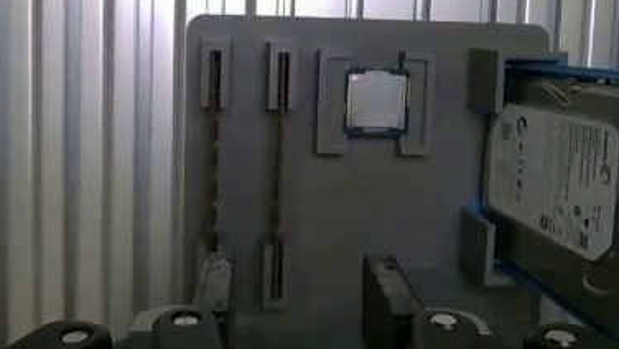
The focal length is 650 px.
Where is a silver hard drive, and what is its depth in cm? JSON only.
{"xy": [581, 188], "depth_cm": 27.8}
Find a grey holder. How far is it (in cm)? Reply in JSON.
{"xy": [302, 226], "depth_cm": 37.1}
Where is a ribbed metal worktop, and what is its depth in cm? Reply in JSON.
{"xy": [23, 106], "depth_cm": 36.6}
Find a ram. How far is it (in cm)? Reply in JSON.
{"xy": [214, 176], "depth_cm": 36.5}
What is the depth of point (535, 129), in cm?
31.4
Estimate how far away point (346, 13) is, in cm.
36.9
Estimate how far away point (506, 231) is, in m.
0.342
